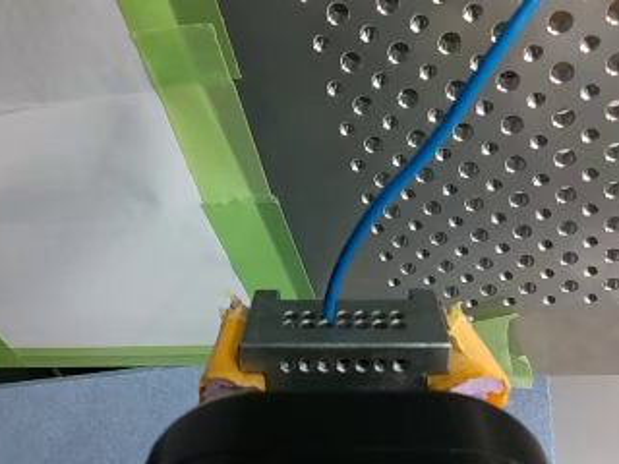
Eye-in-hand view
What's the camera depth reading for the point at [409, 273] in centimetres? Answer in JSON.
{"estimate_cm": 32.1}
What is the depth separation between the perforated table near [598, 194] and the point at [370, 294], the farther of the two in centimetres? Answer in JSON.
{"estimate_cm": 7.9}
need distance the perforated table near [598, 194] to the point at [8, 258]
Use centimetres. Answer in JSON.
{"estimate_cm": 36.6}
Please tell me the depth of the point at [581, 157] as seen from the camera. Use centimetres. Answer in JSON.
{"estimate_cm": 25.0}
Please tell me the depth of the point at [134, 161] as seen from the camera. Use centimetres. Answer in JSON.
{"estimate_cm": 31.2}
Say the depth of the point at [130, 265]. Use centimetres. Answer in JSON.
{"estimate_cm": 37.5}
